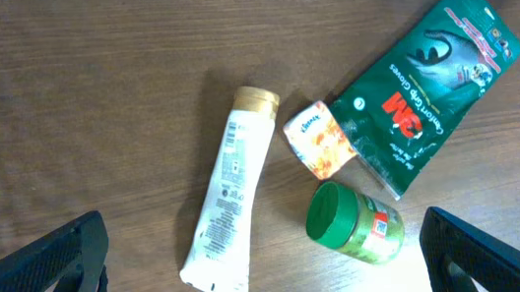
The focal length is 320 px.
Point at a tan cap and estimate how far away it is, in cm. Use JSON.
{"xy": [255, 99], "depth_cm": 32.3}
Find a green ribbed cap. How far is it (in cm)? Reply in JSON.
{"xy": [334, 209], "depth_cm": 31.7}
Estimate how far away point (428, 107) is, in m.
0.406
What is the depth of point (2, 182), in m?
0.301
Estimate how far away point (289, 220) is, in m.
0.365
